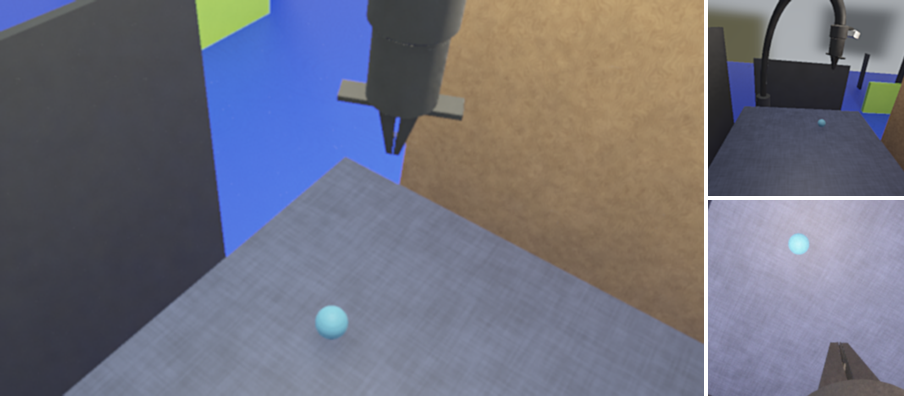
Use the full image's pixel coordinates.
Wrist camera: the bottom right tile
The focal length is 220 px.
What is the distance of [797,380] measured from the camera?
55.3 cm

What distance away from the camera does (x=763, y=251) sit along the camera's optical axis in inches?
17.37

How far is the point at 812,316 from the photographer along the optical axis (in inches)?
19.33

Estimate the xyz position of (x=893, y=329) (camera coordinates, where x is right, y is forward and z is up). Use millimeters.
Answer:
(195, 496, -68)

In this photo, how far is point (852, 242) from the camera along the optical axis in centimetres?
42.9

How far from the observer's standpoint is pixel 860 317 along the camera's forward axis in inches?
19.22

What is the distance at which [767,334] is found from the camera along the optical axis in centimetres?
51.0

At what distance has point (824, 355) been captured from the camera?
52.6cm

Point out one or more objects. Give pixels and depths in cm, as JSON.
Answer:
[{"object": "ball", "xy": [799, 243], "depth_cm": 39.5}]

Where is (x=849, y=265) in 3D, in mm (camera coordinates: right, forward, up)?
(90, 446, 67)

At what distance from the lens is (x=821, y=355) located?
1.727ft
